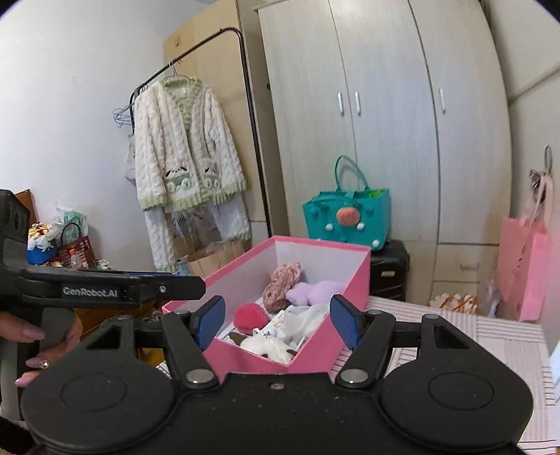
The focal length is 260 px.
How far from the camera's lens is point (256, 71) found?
1.19 meters

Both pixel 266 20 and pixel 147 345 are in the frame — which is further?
pixel 266 20

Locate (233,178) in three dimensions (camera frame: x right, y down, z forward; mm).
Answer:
(-215, -324, 1280)

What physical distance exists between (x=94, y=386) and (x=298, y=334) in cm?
32.8

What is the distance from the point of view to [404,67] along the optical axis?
2.515 feet

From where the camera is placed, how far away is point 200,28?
117.0 centimetres

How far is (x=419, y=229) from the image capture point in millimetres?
995

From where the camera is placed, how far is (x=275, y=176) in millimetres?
1373

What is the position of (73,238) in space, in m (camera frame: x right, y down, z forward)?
(-1.131, -0.020, 1.132)

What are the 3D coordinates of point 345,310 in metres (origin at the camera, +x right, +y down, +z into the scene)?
(0.032, 0.032, 0.116)

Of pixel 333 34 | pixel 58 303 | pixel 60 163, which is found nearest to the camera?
pixel 58 303

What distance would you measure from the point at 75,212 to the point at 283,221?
1.19 metres

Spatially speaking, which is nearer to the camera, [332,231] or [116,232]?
[332,231]

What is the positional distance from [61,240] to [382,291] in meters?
1.59

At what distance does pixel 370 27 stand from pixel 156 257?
4.650 ft

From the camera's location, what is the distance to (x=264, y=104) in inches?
49.56

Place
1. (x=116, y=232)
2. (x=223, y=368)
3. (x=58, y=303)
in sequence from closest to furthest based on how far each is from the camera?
(x=58, y=303)
(x=223, y=368)
(x=116, y=232)

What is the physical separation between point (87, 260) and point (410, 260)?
5.245ft

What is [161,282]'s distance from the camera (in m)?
0.16

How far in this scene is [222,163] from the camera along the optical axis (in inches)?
49.51

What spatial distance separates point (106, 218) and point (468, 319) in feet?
5.76

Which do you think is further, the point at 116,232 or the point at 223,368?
the point at 116,232

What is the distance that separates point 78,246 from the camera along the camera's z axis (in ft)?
3.73
